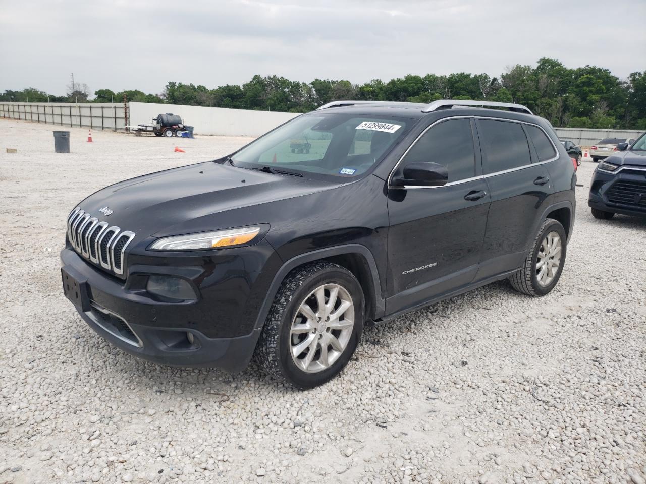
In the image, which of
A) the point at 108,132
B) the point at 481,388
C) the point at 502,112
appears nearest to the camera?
the point at 481,388

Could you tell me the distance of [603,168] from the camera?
29.7ft

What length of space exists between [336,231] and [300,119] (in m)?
1.80

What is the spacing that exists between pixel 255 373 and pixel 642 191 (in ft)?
24.9

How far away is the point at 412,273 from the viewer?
3631mm

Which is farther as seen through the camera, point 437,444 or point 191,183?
point 191,183

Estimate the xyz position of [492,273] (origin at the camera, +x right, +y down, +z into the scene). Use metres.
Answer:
(1.45, 0.27, 4.46)

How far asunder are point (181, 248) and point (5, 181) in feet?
33.8

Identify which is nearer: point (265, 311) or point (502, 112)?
point (265, 311)

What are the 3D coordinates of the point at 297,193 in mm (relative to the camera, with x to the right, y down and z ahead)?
(-158, -294, 3172)

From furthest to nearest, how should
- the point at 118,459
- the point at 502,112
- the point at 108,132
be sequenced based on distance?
the point at 108,132, the point at 502,112, the point at 118,459

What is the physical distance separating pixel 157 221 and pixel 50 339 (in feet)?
5.51

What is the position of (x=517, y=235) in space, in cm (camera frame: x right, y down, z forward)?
(170, -6, 455)

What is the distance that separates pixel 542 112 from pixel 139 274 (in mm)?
70073

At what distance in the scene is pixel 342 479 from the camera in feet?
8.32

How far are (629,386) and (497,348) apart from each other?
35.1 inches

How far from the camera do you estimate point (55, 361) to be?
3.52 m

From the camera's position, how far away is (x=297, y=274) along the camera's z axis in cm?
304

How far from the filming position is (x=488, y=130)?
14.2 ft

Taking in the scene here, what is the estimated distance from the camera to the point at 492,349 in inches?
157

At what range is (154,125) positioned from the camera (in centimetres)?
3784

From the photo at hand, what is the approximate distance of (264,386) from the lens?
3311 mm

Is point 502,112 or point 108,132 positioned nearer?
point 502,112
